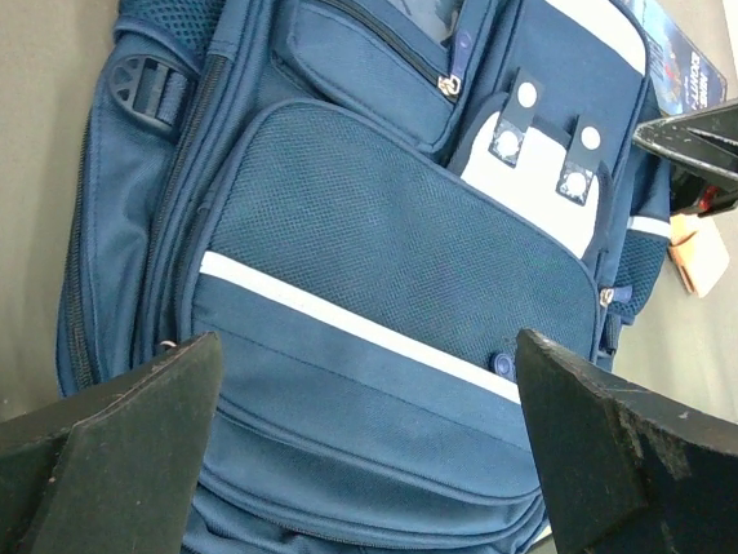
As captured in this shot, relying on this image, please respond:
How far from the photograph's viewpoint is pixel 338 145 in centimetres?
23.8

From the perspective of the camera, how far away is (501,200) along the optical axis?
292 mm

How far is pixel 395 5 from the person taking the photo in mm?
271

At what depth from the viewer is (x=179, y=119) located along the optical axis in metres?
0.214

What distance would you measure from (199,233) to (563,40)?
273 millimetres

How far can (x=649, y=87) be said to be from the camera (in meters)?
0.371

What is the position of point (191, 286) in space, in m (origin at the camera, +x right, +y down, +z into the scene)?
(-0.069, 0.004, 0.196)

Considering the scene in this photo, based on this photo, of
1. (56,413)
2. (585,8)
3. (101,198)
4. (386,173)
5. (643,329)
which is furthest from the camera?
(643,329)

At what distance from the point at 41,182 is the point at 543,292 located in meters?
0.260

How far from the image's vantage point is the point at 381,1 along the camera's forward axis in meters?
0.264

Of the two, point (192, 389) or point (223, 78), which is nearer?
point (192, 389)

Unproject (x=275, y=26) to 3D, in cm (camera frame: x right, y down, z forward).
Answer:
(-4.3, -11.5, 23.0)

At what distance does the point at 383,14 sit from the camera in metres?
0.265

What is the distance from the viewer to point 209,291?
0.199 metres

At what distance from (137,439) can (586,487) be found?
0.088 metres

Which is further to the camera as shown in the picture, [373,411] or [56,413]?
[373,411]

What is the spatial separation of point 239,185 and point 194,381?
0.356ft

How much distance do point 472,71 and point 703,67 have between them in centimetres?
42.7

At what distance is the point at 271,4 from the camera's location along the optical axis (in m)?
0.229

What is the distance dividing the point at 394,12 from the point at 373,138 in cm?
7.7

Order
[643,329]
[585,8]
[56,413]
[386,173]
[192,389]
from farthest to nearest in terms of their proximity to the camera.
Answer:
[643,329] → [585,8] → [386,173] → [192,389] → [56,413]

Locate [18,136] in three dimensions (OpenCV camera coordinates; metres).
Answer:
(-0.157, -0.063, 0.222)

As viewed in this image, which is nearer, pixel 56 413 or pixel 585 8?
pixel 56 413
